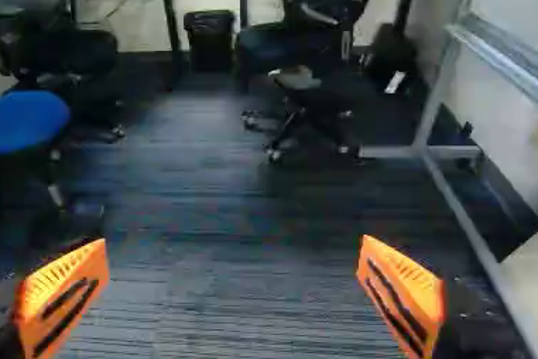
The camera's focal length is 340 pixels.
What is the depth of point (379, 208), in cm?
140.6
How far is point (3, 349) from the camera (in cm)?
11.1
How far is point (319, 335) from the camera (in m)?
1.022
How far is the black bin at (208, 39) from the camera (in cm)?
238.5
